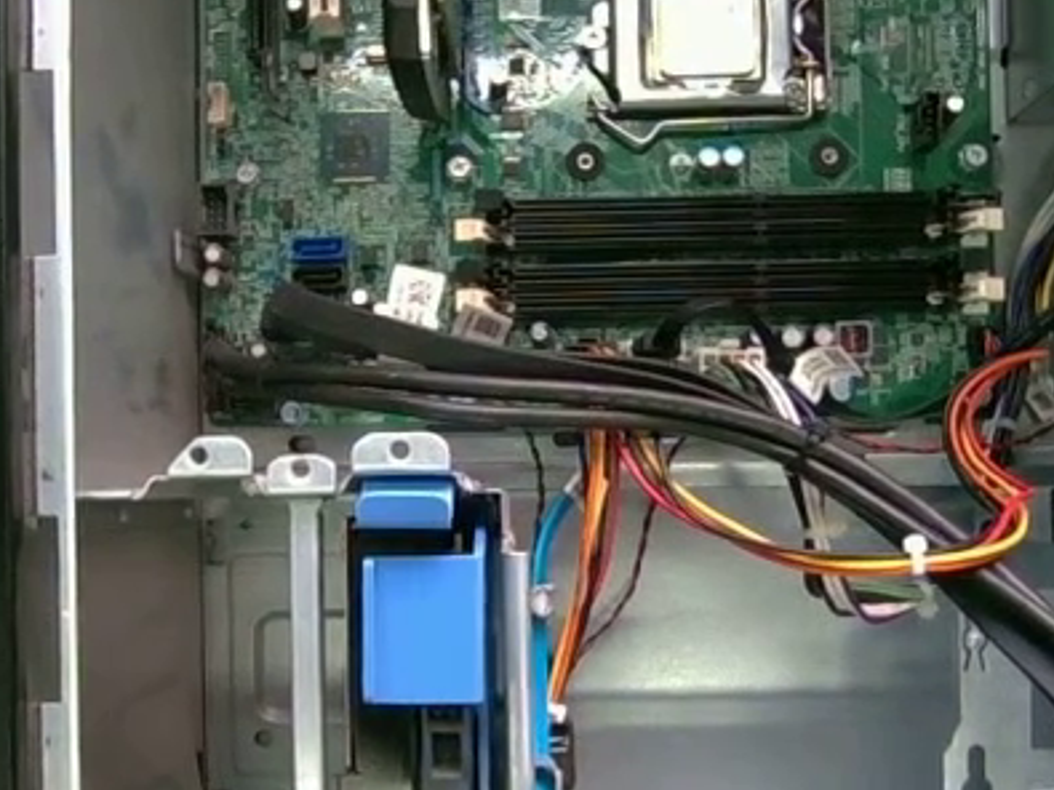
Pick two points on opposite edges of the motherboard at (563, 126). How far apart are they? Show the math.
True span ≈ 24.6 cm
Edge pixels: (201, 126), (993, 126)
Span in the image = 993 − 201 = 792 px
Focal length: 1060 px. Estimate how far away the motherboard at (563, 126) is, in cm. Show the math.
Distance from the camera = focal length × true span ÷ span in the image = 1060 × 24.6 ÷ 792 = 32.9 cm
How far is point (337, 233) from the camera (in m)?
0.33
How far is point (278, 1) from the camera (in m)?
0.33
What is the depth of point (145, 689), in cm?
28.1
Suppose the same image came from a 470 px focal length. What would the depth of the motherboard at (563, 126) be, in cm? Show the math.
Distance from the camera = focal length × true span ÷ span in the image = 470 × 24.6 ÷ 792 = 14.6 cm
